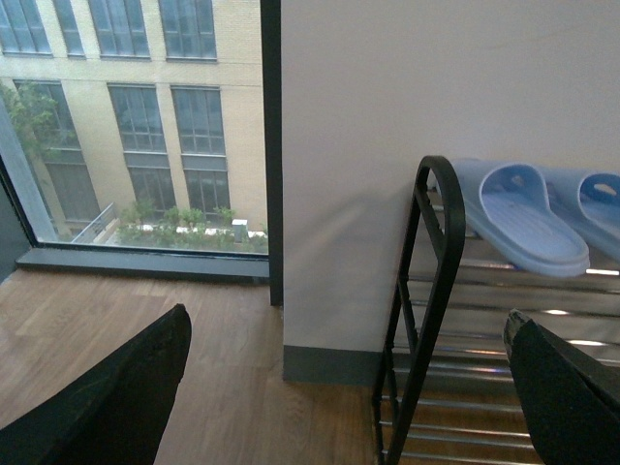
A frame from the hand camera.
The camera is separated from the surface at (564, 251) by 35 centimetres.
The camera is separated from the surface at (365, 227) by 57 centimetres.
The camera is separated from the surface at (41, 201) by 110 centimetres.
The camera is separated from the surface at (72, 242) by 118 centimetres.
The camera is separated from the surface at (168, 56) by 84 centimetres.
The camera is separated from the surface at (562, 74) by 46 centimetres.
